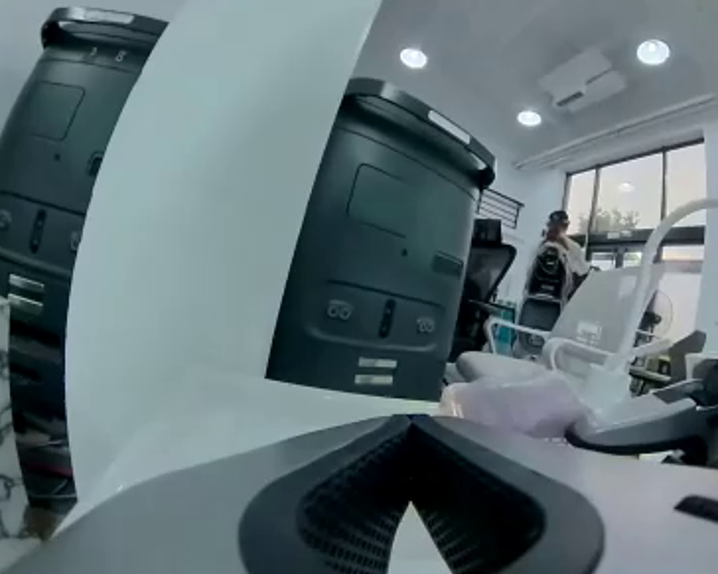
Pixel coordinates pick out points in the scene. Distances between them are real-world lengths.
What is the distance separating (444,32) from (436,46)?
0.353m

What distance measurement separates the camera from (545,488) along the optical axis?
2.19 inches

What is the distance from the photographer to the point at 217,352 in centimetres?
28.3

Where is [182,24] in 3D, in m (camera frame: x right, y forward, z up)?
(-0.200, 0.231, 0.270)

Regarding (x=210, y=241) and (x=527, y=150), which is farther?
(x=527, y=150)

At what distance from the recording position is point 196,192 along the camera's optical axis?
0.858ft

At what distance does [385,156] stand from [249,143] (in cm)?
41.8

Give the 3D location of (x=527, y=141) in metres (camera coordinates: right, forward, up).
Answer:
(3.835, 5.678, 3.399)

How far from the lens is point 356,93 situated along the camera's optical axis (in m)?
0.546

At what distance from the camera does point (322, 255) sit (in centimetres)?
59.6

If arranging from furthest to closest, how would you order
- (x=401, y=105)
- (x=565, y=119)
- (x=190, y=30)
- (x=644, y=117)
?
(x=565, y=119) > (x=644, y=117) > (x=401, y=105) > (x=190, y=30)

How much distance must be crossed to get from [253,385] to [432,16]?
5869 mm

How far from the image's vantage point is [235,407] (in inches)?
9.99

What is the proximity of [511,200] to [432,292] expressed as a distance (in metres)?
6.738

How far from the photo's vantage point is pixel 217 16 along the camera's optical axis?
0.238 metres

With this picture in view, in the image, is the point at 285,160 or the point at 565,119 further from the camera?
the point at 565,119

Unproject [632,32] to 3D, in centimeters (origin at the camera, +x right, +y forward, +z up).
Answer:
(395.5, 236.5, 384.4)

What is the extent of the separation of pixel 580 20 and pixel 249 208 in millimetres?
5725

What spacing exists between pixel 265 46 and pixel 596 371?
20.73 inches

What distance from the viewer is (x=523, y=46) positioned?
3.630 meters

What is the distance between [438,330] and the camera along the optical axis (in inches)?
29.45

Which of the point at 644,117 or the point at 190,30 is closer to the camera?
the point at 190,30

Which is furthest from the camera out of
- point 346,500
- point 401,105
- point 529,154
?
point 529,154
